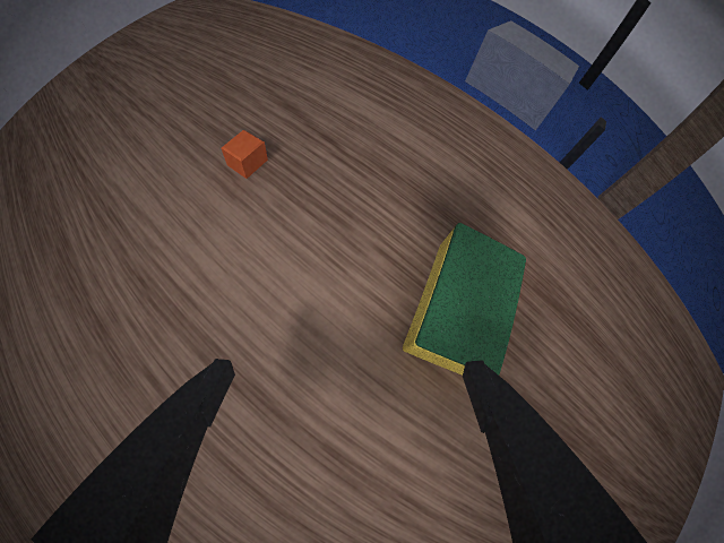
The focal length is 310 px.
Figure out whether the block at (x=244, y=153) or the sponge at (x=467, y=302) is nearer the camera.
The sponge
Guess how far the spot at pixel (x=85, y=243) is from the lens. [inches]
~8.0 inches
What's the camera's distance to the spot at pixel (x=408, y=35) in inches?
~77.2 inches
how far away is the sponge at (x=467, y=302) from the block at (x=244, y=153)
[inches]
~7.7 inches
